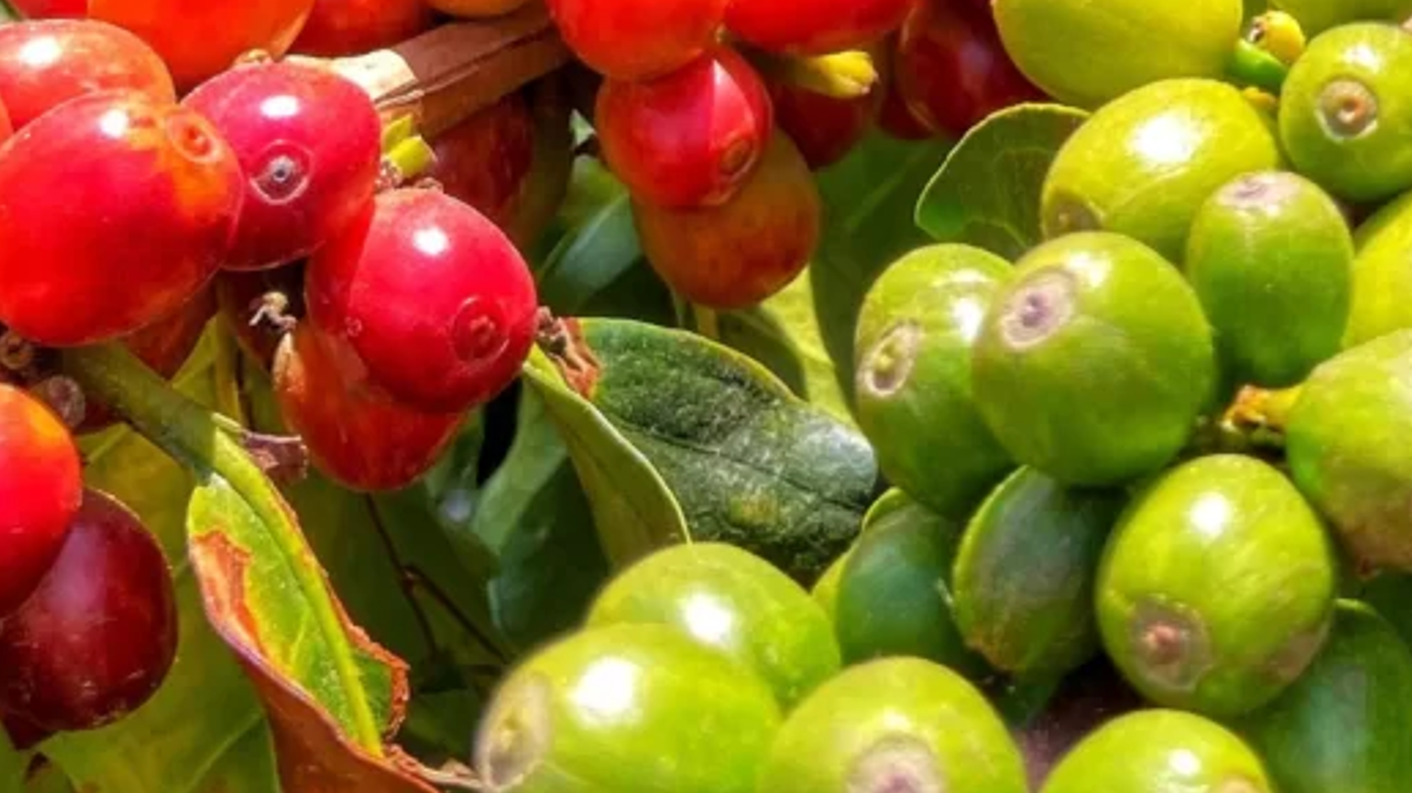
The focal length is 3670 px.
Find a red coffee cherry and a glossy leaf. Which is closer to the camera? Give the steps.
Red coffee cherry: at (99, 220), depth ≈ 20.3 cm
Glossy leaf: at (997, 179), depth ≈ 24.0 cm
Depths: 20.3 < 24.0
Closer: red coffee cherry
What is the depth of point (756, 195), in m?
0.253
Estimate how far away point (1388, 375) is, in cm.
18.9
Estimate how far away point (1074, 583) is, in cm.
19.3
